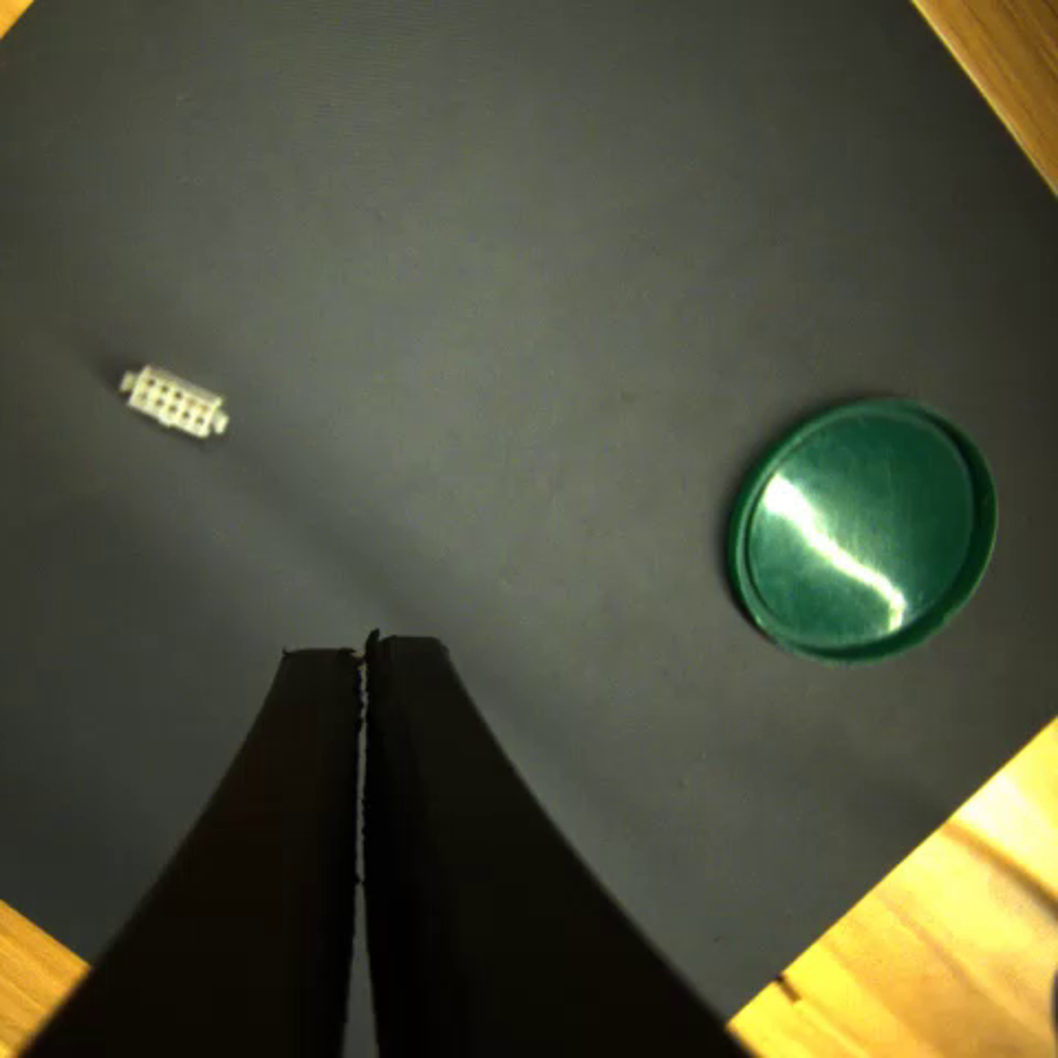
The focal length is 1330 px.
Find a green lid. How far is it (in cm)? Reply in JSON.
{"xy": [865, 519], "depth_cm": 35.3}
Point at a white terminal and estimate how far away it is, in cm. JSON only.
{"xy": [155, 395], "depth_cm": 32.8}
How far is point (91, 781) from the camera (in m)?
0.351
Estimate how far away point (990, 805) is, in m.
0.375
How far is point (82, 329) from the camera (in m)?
0.331
